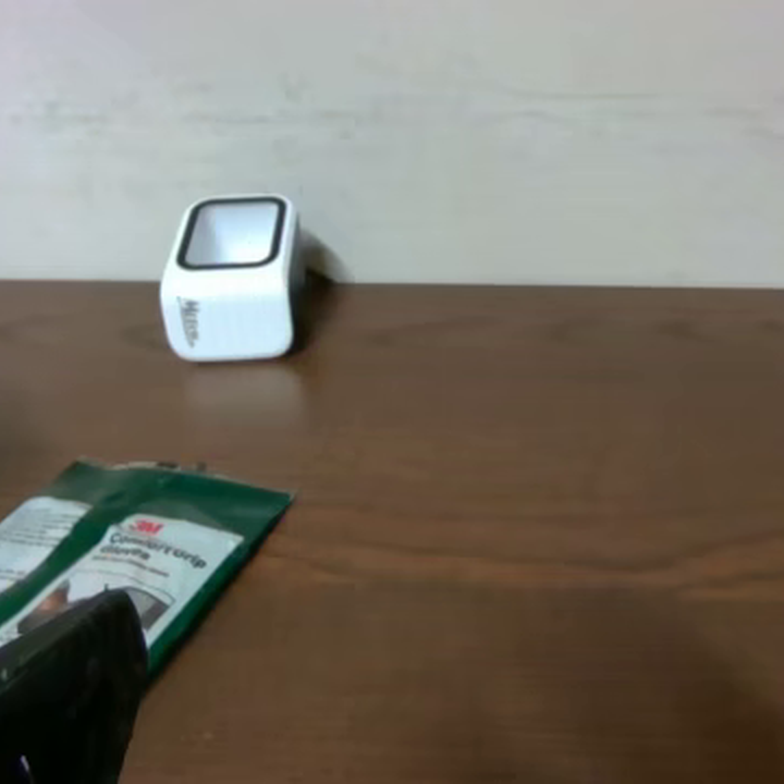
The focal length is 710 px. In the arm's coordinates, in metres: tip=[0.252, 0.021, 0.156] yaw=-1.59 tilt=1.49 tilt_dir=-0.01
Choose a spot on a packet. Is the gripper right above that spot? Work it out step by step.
Packet: pixel (149, 530)
Going straight down, the gripper lands: below the picture
Error right in the picture ~ -0.166 m
Error up in the picture ~ 0.189 m
Picture right, in the arm's axes = (cos(yaw), sin(yaw)) = (cos(-1.59), sin(-1.59)) = (-0.019, -1.000)
Picture up, in the arm's axes = (-sin(yaw), cos(yaw)) = (1.000, -0.019)
Move = error right * picture right + error up * picture up = -0.166 * (-0.019, -1.000) + 0.189 * (1.000, -0.019) = (0.192, 0.162) m
Target = tip + move = (0.252, 0.021) + (0.192, 0.162) = (0.444, 0.183) m
Length of the move = sqrt(0.192**2 + 0.162**2) = 0.251 m
Lined up (within 0.02 m)? 0.251 >= 0.02, so no
